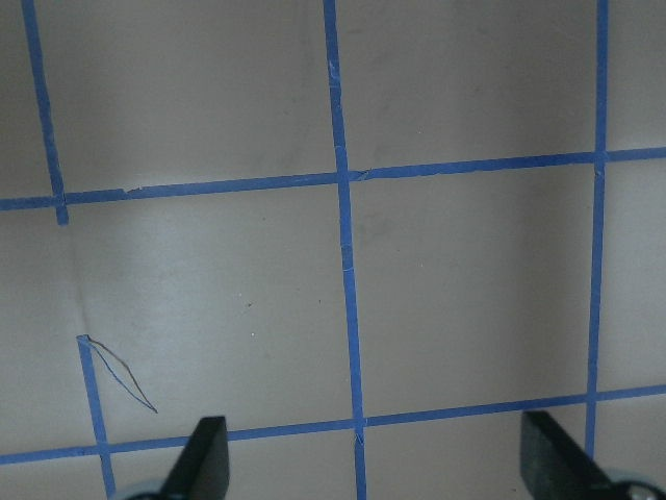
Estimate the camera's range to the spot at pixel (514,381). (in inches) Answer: 18.9
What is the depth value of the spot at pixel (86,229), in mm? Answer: 423
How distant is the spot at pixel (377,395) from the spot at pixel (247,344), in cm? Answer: 13.6
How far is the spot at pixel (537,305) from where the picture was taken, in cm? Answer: 46.6
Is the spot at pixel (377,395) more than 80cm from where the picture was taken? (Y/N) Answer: N
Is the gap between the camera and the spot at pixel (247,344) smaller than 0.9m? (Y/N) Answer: Y
